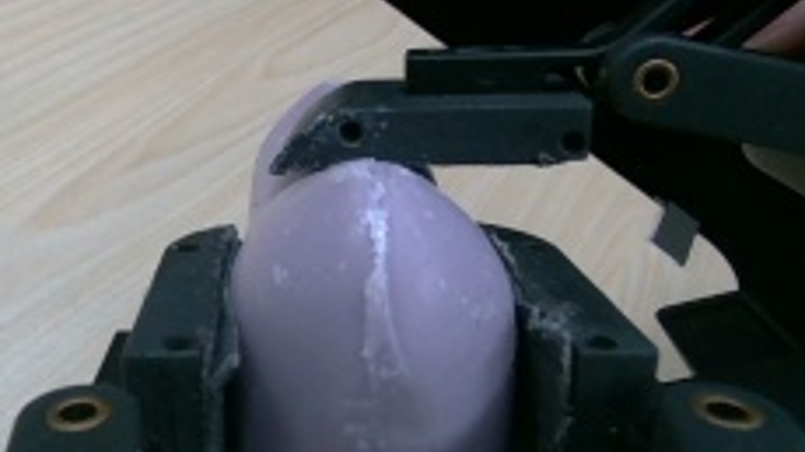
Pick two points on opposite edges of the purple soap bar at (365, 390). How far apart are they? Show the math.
Physical size ≈ 2.9 cm
Endpoints: (236, 390), (509, 390)
Apparent size = 509 - 236 = 273 px
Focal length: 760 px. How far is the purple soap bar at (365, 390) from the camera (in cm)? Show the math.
Depth = focal length × physical size / apparent size = 760 × 2.9 / 273 = 8.1 cm
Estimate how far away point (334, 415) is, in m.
0.074
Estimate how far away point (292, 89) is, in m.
0.363
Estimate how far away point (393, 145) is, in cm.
8.8
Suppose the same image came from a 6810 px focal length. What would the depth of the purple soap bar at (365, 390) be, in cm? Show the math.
Depth = focal length × physical size / apparent size = 6810 × 2.9 / 273 = 72.3 cm
